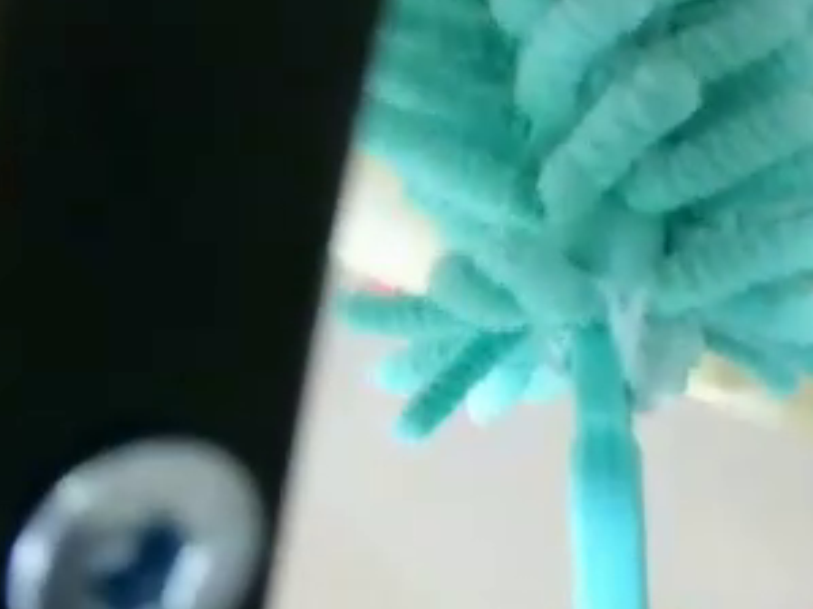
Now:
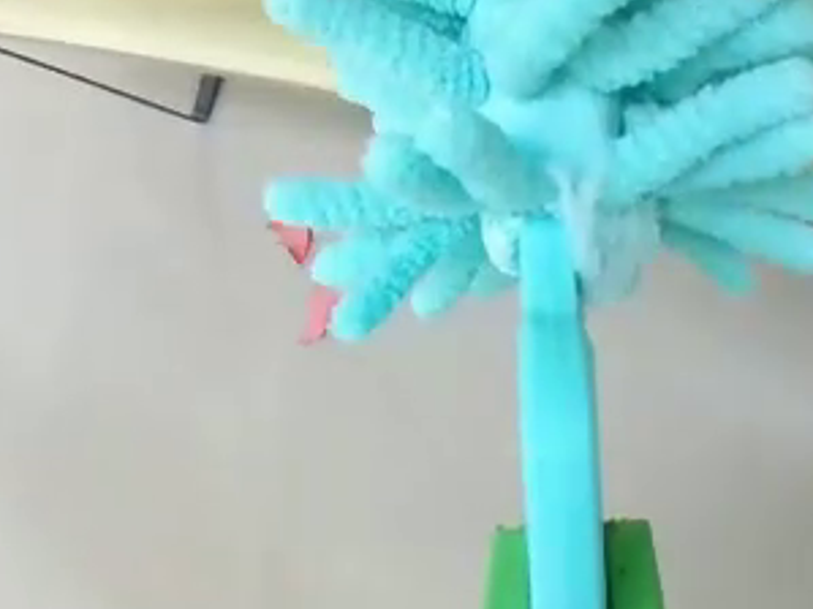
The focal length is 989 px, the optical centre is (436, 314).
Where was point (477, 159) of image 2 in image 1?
moved
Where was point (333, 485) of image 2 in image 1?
[370, 430]
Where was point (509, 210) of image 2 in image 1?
moved
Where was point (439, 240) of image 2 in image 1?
moved
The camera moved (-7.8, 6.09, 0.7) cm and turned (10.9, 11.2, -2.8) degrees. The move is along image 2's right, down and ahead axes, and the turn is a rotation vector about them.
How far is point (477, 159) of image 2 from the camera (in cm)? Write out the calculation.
Match in image 1: it moved, so can't triangulate
Estimated depth ≈ 11.7 cm
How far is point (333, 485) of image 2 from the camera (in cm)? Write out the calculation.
Match in image 1: (370, 430)
Lens distortion: small
With the camera's turn undone = (370, 430) rotated by (-10.9, -11.2, 2.8) degrees = (152, 627)
Shift in x = 152 - 333 = -181 px
Pixels from centre = 152 - 436 = -284 px
Depth = (focal length * move right - pixels from centre * move ahead) / shift = (989 * (-7.8) - (-284) * 0.7) / (-181) = (-7714.2 - (-198.8)) / (-181) = -7515.4 / (-181) = 41.5 cm
